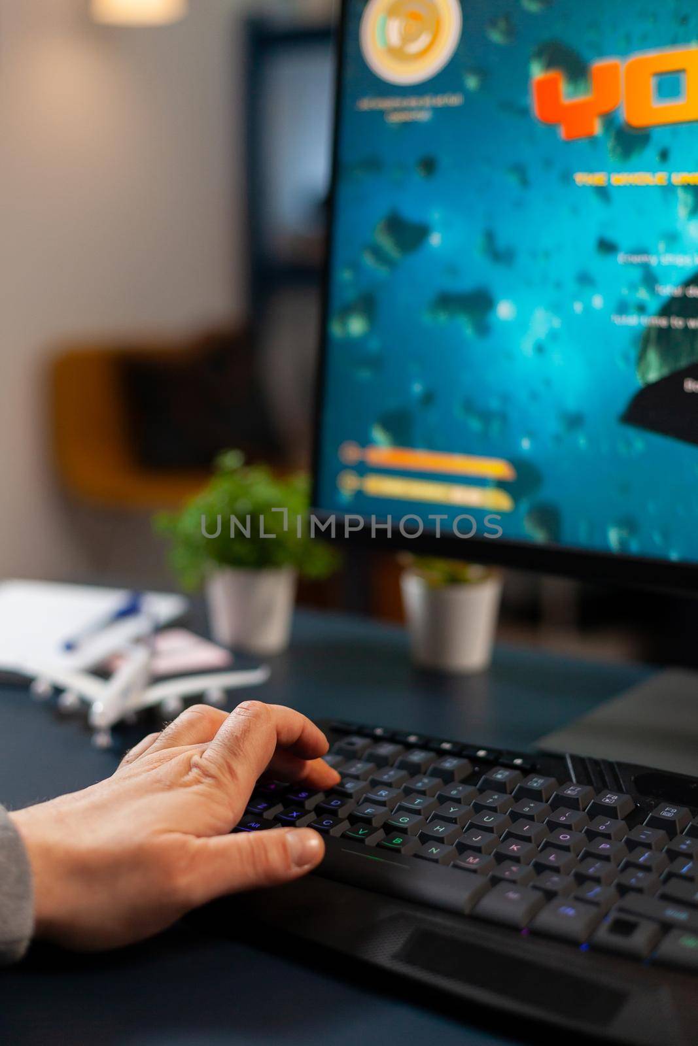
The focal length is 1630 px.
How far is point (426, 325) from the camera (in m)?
1.171
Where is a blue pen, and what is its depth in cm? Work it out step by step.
Location: (106, 620)
Endpoints: (63, 648), (142, 597)
Apparent span = √((142 − 63)² + (648 − 597)²) = 94 px
Physical span ≈ 7.7 cm
Distance from the camera = focal length × physical span ÷ apparent span = 1630 × 7.7 ÷ 94 = 133.5 cm
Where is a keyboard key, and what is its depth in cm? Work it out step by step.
Location: (402, 876)
Endpoints: (324, 855), (481, 894)
Apparent span = √((481 − 324)² + (894 − 855)²) = 162 px
Physical span ≈ 8.6 cm
Distance from the camera = focal length × physical span ÷ apparent span = 1630 × 8.6 ÷ 162 = 86.5 cm
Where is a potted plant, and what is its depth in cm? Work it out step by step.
Location: (247, 552)
Endpoints: (235, 451), (260, 652)
Apparent span = √((260 − 235)² + (652 − 451)²) = 203 px
Physical span ≈ 16.5 cm
Distance from the camera = focal length × physical span ÷ apparent span = 1630 × 16.5 ÷ 203 = 132.5 cm
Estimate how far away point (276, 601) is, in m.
1.316
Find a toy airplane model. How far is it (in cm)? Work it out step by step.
Location: (135, 690)
Endpoints: (33, 695), (265, 682)
Apparent span = √((265 − 33)² + (695 − 682)²) = 232 px
Physical span ≈ 16.4 cm
Distance from the camera = focal length × physical span ÷ apparent span = 1630 × 16.4 ÷ 232 = 115.2 cm
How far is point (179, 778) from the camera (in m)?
0.913
